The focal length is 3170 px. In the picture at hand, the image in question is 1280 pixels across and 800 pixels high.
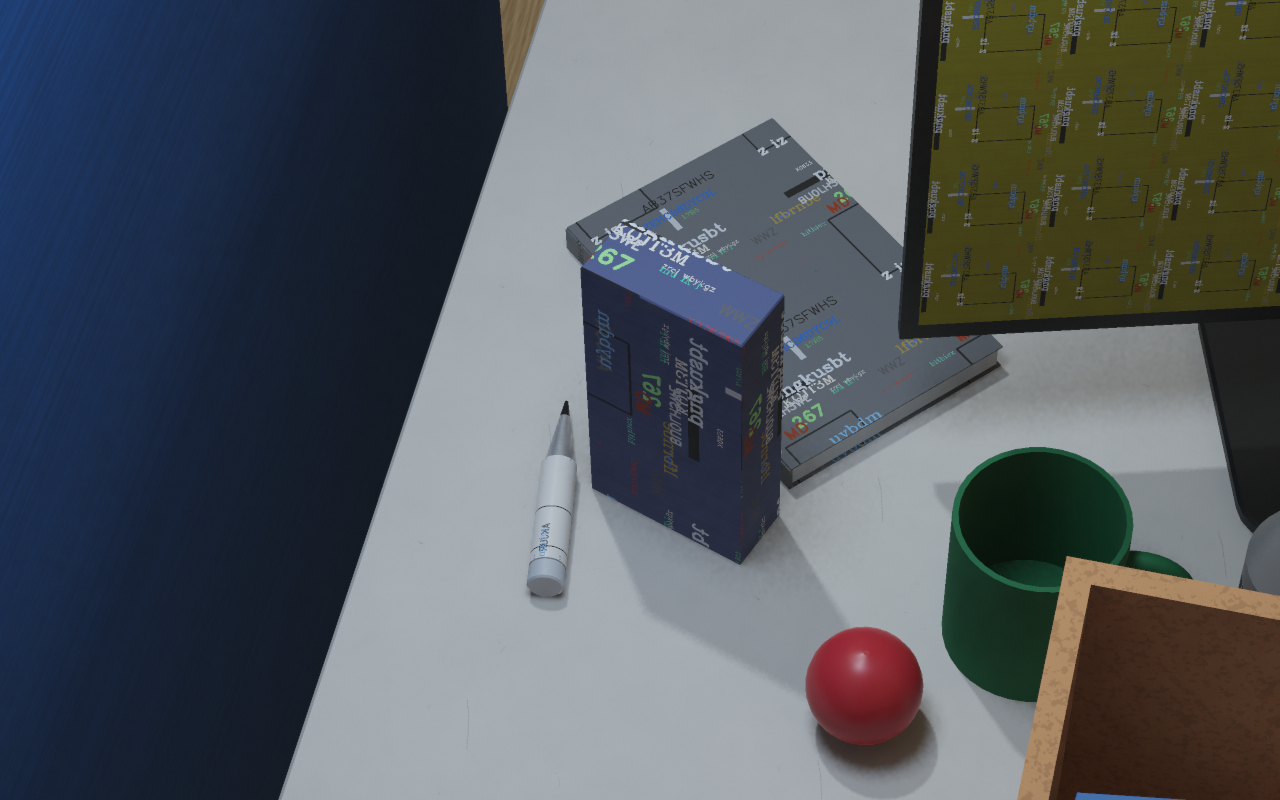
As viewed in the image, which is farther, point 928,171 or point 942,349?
point 942,349

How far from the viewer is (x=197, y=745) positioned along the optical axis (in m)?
1.802

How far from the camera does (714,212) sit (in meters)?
1.734

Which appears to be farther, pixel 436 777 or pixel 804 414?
pixel 804 414

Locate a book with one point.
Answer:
(825, 284)

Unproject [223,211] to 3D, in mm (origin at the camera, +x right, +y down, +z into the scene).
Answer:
(-222, -100, 1688)

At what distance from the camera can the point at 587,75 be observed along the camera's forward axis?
5.983ft

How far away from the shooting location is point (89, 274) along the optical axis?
1.489 m

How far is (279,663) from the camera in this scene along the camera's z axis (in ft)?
6.423

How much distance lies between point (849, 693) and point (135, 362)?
392 millimetres

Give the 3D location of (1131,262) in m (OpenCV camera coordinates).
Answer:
(0.240, -0.067, 1.549)

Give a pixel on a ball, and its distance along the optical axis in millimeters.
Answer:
(864, 685), 1498 millimeters

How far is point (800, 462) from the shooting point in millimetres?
1626

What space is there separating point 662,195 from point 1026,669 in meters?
0.366

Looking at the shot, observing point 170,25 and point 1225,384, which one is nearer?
point 170,25

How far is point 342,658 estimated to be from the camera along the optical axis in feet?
5.173

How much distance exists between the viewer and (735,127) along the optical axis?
5.892ft

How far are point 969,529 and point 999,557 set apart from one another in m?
0.047

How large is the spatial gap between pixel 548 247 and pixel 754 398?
26.4 cm
